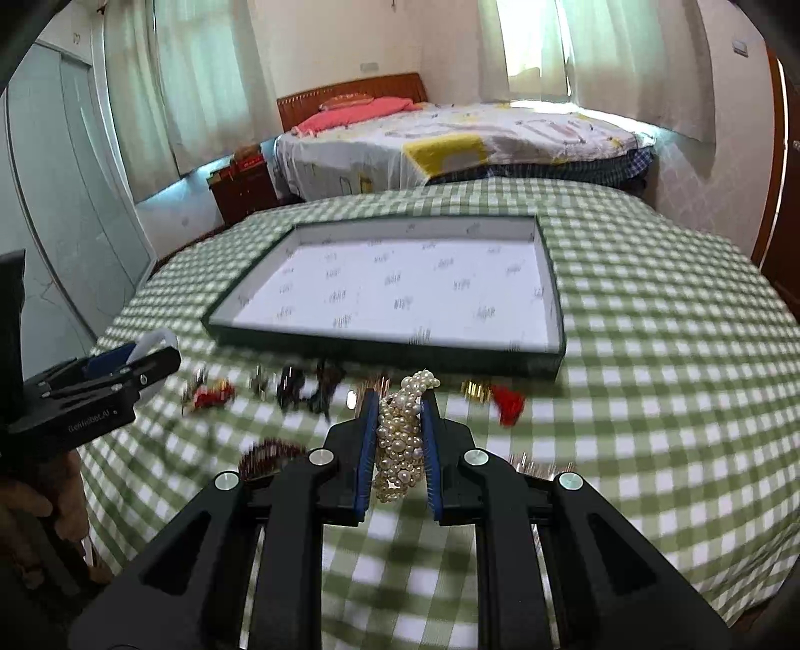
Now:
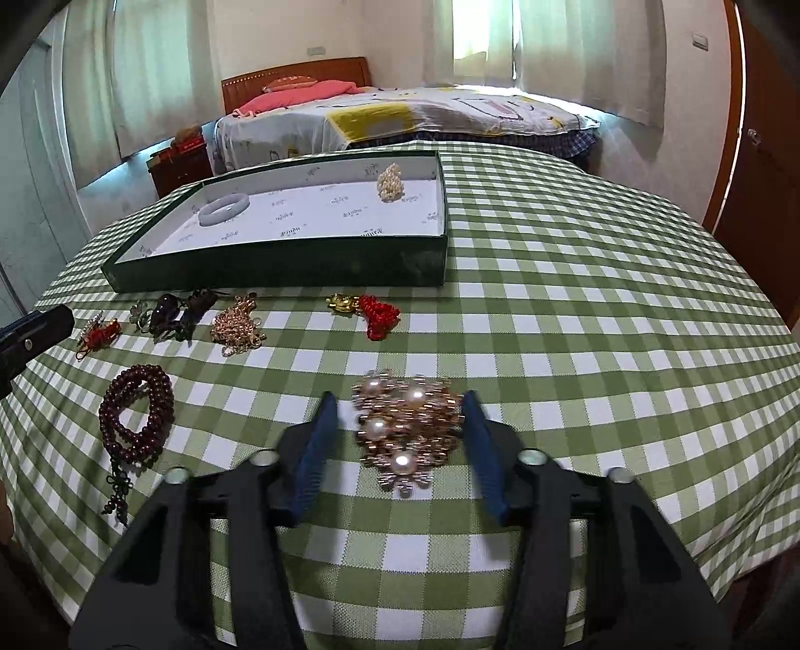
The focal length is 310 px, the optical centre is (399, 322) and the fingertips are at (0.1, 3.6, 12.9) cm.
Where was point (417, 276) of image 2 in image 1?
[537, 374]
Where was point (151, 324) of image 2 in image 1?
[278, 396]
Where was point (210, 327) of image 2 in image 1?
[348, 406]
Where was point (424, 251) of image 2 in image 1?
[546, 360]
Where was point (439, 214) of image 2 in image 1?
[544, 292]
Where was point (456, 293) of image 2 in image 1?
[566, 382]
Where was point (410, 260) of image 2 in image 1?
[534, 365]
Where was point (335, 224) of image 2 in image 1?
[447, 299]
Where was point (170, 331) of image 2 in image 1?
[299, 402]
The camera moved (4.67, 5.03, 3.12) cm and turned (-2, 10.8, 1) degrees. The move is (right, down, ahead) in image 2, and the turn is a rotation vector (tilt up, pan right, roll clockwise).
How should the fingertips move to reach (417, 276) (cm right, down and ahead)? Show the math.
Match in image 1: (537, 374)
Lens distortion: small
Without the rotation = (537, 374) rotated by (2, -10.8, -1) degrees = (472, 358)
Disparity in y = 358 - 276 = 82 px
Pixels from centre = 358 - 322 = 36 px
Depth = (focal length * move down - pixels from centre * move ahead) / disparity = (310 * 5.03 - 36 * 3.12) / 82 = (1559.3 - 112.32) / 82 = 1446.98 / 82 = 17.6 cm
Right of the camera = (x - centre x) * depth / focal length = (417 - 399) * 17.6 / 310 = 1.0 cm
Down from the camera = (y - centre y) * depth / focal length = (276 - 322) * 17.6 / 310 = -2.6 cm
Offset = (right, down, depth) - fingertips = (1.0, -2.6, 17.6) - (0.1, 3.6, 12.9) = (0.9, -6.2, 4.7) cm
Would closing now pinch that exact spot? no
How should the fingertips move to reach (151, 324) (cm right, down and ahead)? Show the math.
Match in image 1: (278, 396)
Lens distortion: too large to triangulate
Estimated depth ~ 16.7 cm
Right of the camera ~ -17.7 cm
Down from the camera ~ 0.1 cm
Offset = (right, down, depth) - fingertips = (-17.7, 0.1, 16.7) - (0.1, 3.6, 12.9) = (-17.8, -3.5, 3.8) cm
Would closing now pinch that exact spot? no
